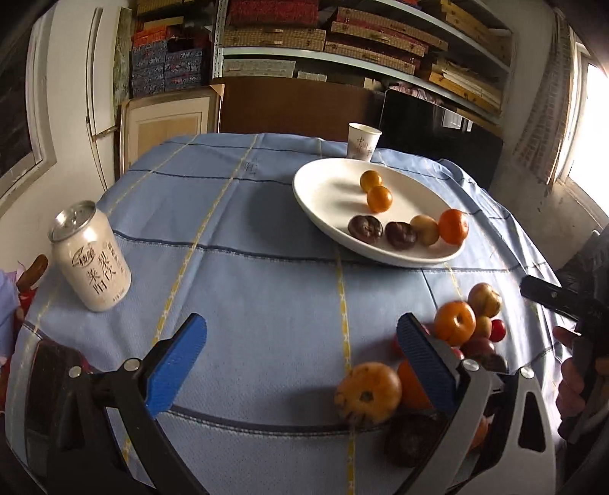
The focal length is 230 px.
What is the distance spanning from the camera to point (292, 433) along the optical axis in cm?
12.4

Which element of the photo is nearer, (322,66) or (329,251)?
(329,251)

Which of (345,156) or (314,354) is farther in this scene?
(345,156)

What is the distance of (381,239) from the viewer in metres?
0.272

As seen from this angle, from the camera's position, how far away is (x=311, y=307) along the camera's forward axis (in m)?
0.205

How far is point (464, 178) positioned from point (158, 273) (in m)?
0.733

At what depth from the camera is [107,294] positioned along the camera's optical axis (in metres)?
0.153

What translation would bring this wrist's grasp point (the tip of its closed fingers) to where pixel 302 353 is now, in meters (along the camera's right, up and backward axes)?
(0.001, -0.046, -0.041)

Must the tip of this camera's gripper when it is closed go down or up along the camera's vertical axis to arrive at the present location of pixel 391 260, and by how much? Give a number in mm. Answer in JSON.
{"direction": "up", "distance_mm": 25}

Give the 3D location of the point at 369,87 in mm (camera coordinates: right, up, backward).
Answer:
(397, 949, -1076)

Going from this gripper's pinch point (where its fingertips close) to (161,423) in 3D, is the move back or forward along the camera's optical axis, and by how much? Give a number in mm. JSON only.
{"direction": "back", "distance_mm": 21}

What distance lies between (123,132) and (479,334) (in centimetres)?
164.5

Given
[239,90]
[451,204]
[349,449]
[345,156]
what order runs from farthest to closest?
[239,90] > [345,156] > [451,204] > [349,449]

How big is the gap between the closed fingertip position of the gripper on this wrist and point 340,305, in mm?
88

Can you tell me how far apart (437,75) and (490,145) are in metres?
0.608

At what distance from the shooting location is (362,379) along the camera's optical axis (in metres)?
0.131

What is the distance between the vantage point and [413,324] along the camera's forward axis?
0.312 feet

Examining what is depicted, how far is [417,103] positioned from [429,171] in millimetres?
776

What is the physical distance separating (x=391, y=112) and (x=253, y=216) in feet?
3.766

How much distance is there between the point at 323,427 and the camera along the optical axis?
0.129 m

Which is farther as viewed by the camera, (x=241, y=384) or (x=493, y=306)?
(x=493, y=306)

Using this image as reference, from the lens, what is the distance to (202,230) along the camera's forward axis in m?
0.260

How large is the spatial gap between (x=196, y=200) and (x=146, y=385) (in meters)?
0.290

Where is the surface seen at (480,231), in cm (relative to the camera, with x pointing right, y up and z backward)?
(35.3, 3.9, -36.2)

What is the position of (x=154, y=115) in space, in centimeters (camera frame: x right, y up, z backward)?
(-81.6, 75.0, -95.1)

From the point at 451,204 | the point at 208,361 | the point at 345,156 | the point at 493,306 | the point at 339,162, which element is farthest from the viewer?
the point at 345,156

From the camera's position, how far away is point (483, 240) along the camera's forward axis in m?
0.338
